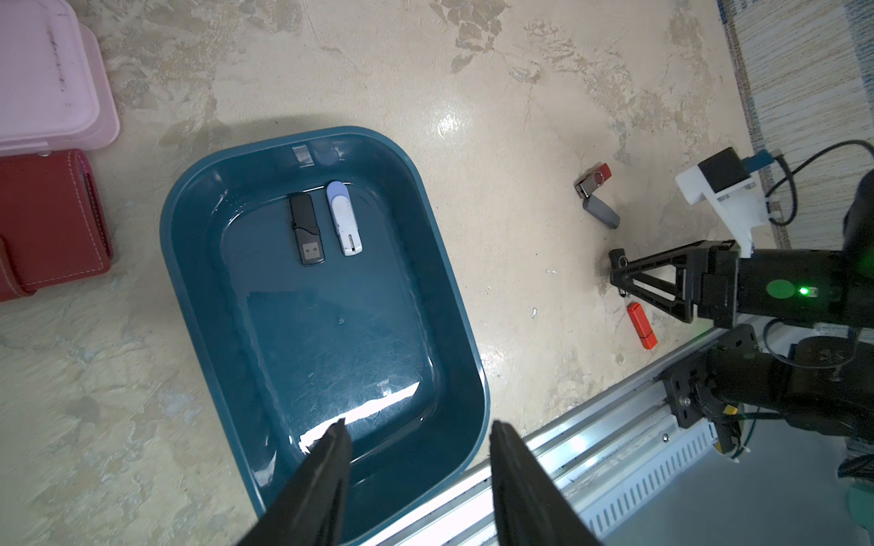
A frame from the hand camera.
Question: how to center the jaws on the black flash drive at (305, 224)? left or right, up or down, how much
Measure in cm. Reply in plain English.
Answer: Shift 9.6 centimeters left and 0.5 centimeters up.

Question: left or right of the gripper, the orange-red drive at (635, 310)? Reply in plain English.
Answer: My answer: right.

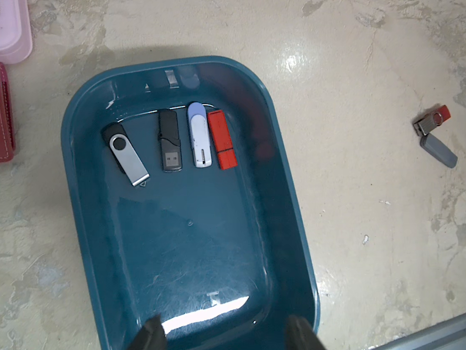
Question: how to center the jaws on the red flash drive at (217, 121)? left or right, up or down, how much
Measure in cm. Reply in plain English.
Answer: Shift 1.2 centimeters left and 0.3 centimeters up.

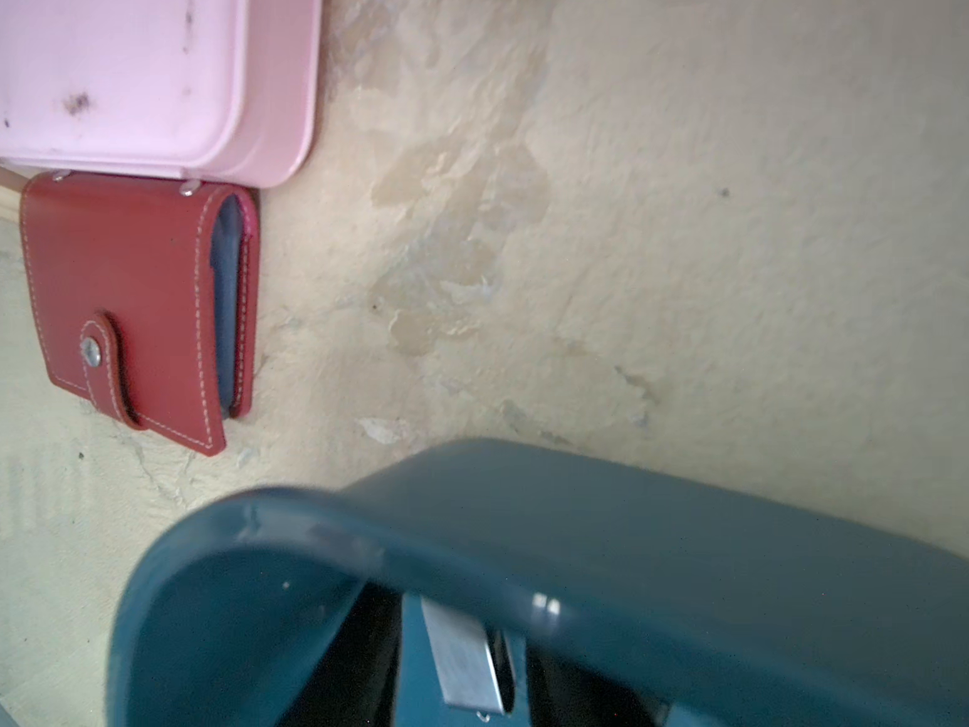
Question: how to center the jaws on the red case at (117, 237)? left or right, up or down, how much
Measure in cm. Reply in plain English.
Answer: Shift 11.6 centimeters left and 5.6 centimeters up.

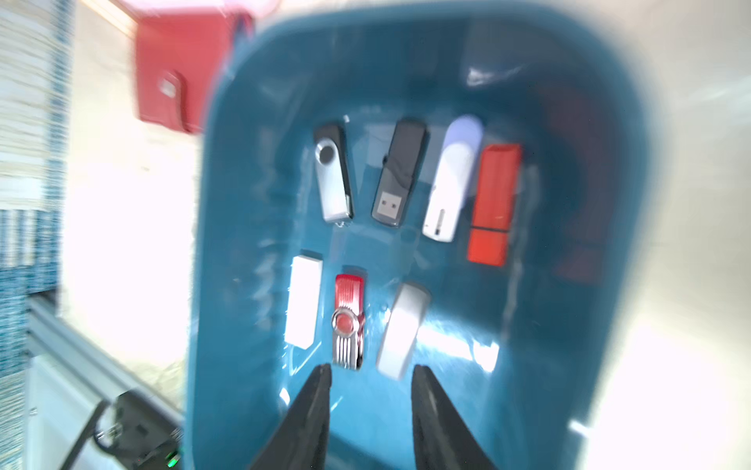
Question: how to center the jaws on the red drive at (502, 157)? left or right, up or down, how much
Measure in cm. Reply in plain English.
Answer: Shift 6.3 centimeters right and 6.1 centimeters up.

